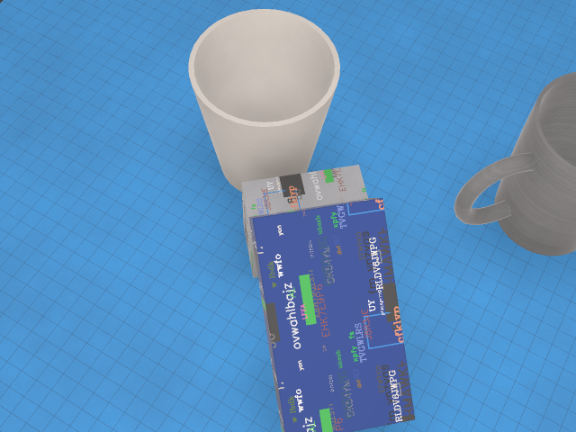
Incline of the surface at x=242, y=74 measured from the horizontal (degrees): 82°
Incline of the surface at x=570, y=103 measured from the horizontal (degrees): 89°
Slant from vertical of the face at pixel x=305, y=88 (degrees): 8°
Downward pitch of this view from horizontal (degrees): 61°
